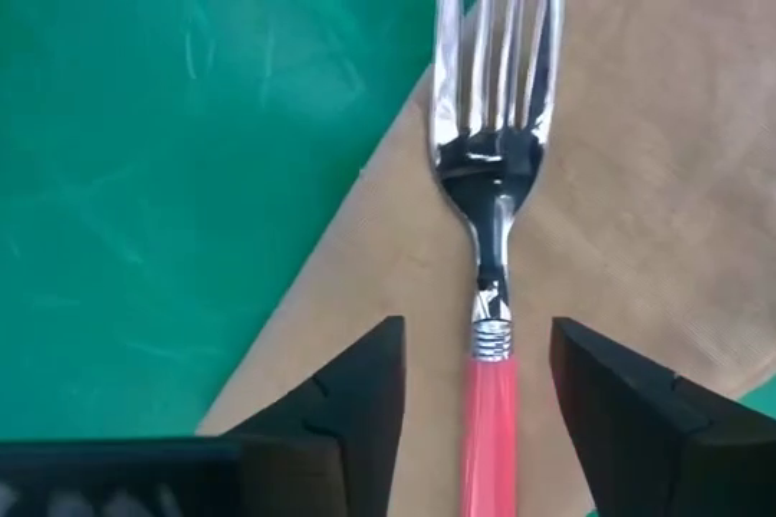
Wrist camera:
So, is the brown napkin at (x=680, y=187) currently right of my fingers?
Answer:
yes
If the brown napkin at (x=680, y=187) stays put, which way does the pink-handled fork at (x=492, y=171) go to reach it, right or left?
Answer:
right
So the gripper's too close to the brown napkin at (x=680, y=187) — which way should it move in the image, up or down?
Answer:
down
